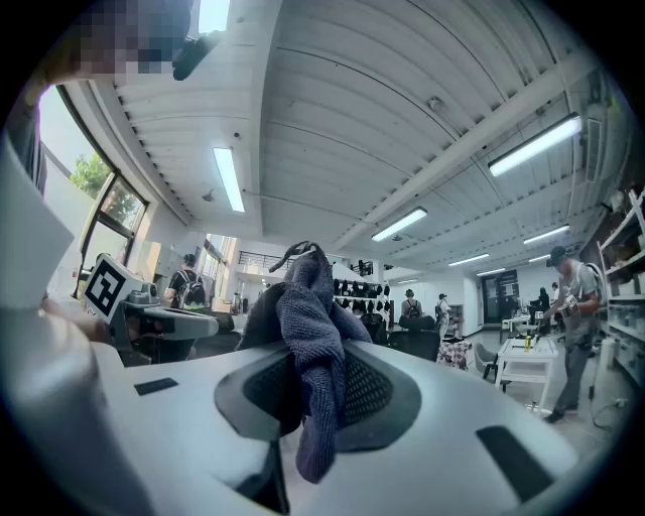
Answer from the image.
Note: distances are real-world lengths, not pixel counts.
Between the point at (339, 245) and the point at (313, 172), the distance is 2.20 m.
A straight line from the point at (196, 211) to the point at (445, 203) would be 4.89 m long.
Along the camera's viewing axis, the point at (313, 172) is 1.85 m out.
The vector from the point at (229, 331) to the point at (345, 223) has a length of 2.72 m.
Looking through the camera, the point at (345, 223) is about 3.08 m away.
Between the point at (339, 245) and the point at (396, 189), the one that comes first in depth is the point at (396, 189).
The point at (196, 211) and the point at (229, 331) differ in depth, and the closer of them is the point at (229, 331).
